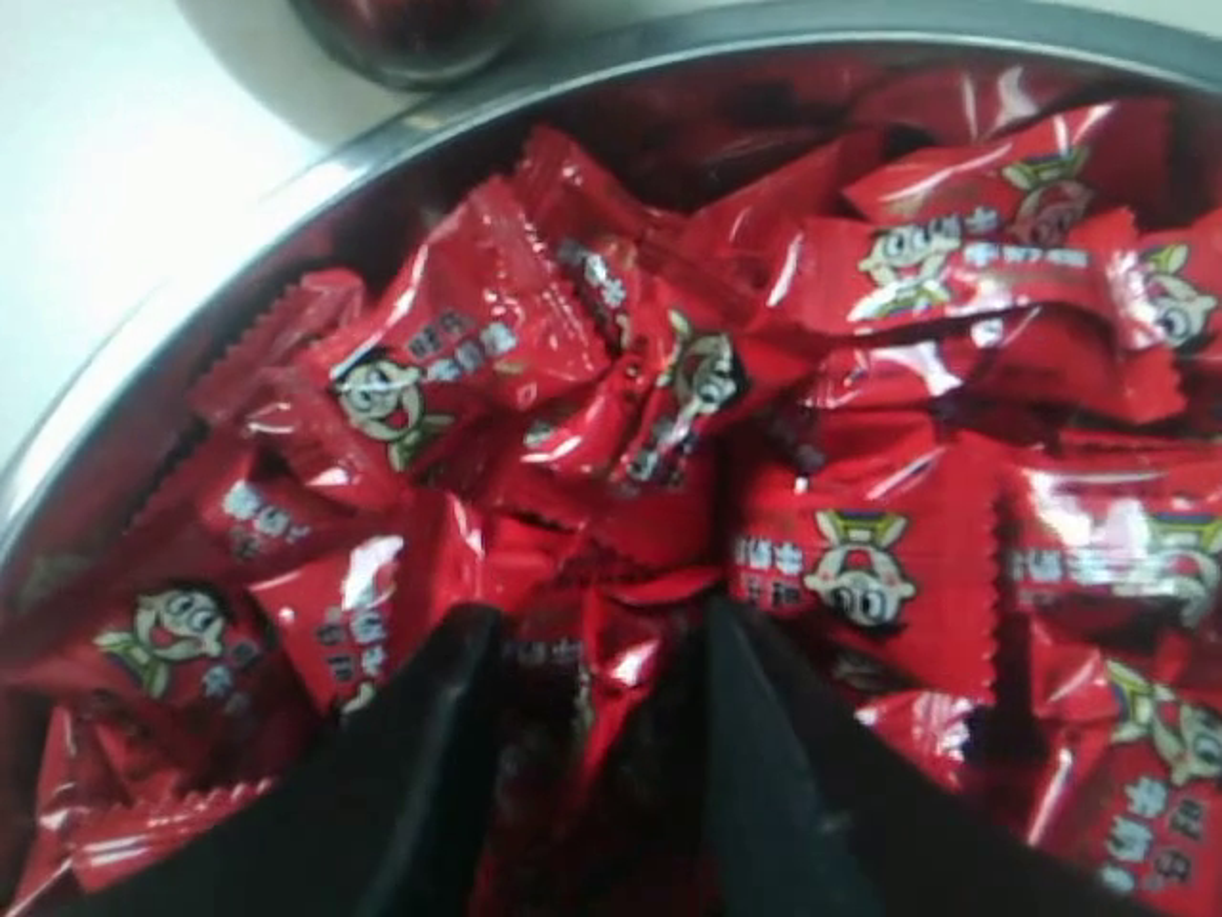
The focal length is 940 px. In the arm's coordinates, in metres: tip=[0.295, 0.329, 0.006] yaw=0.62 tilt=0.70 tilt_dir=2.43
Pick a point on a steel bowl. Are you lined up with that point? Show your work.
Steel bowl: pixel (631, 90)
Where the gripper would land if lowered vertically: (603, 667)
Offset right in the picture ≈ 0.004 m
Offset up in the picture ≈ 0.081 m
Picture right, in the arm's axes = (cos(yaw), sin(yaw)) = (cos(0.62), sin(0.62)) = (0.814, 0.581)
Picture up, in the arm's axes = (-sin(yaw), cos(yaw)) = (-0.581, 0.814)
Move = offset right × picture right + offset up × picture up = 0.004 × (0.814, 0.581) + 0.081 × (-0.581, 0.814) = (-0.044, 0.068) m
Goal = tip + move = (0.295, 0.329) + (-0.044, 0.068) = (0.251, 0.397) m
Length of the move = √((-0.044)² + 0.068²) = 0.081 m
Lined up (within 0.02 m)? 0.081 ≥ 0.02, so no
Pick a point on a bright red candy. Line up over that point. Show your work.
Bright red candy: pixel (1024, 186)
Where the gripper would land if lowered vertically: (603, 667)
Offset right in the picture ≈ 0.056 m
Offset up in the picture ≈ 0.061 m
Picture right, in the arm's axes = (cos(yaw), sin(yaw)) = (cos(0.62), sin(0.62)) = (0.814, 0.581)
Picture up, in the arm's axes = (-sin(yaw), cos(yaw)) = (-0.581, 0.814)
Move = offset right × picture right + offset up × picture up = 0.056 × (0.814, 0.581) + 0.061 × (-0.581, 0.814) = (0.010, 0.082) m
Goal = tip + move = (0.295, 0.329) + (0.010, 0.082) = (0.305, 0.411) m
Length of the move = √(0.010² + 0.082²) = 0.083 m
Lined up to begin with (within 0.02 m)? 0.083 ≥ 0.02, so no
